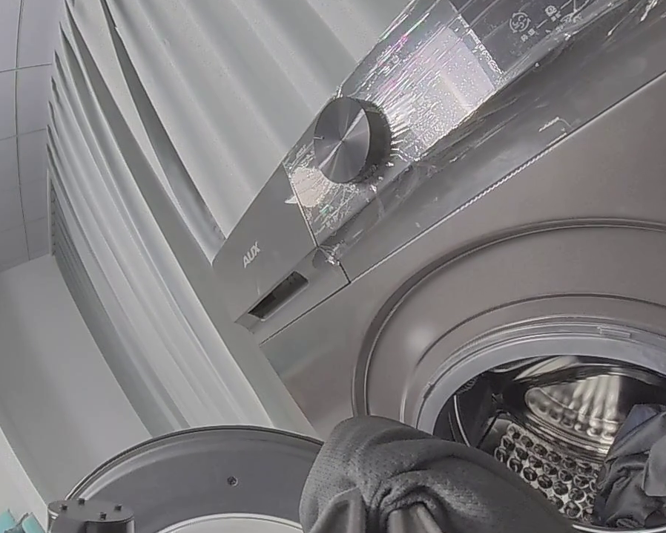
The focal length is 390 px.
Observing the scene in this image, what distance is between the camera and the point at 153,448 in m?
0.35

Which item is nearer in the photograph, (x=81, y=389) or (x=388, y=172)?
(x=388, y=172)

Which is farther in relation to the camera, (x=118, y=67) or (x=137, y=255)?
(x=137, y=255)

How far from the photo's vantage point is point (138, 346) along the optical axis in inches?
88.07

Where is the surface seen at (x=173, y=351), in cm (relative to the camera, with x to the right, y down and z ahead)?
(-79.4, 41.2, 182.7)

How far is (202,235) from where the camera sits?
4.585ft

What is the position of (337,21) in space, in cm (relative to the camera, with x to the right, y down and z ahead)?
(0.1, -60.0, 86.2)

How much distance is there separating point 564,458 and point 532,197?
0.53 m

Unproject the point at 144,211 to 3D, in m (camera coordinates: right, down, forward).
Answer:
(-0.757, -0.227, 1.482)

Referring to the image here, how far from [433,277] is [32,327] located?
173.54 inches

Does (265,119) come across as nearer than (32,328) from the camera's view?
Yes

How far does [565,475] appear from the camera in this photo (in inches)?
18.83

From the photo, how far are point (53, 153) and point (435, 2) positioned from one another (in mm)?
3065

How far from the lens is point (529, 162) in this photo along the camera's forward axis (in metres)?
0.20

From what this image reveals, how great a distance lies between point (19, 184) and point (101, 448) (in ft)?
8.15

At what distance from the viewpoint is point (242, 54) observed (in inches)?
42.05

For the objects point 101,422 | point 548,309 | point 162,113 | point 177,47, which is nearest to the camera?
point 548,309

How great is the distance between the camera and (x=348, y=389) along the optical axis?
391mm

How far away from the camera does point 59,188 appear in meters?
2.48

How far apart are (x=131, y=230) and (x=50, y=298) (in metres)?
2.87

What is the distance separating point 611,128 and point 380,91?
0.14 m

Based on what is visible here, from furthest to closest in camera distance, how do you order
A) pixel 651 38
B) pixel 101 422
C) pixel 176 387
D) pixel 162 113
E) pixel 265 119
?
pixel 101 422
pixel 176 387
pixel 162 113
pixel 265 119
pixel 651 38

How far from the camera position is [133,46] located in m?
1.40
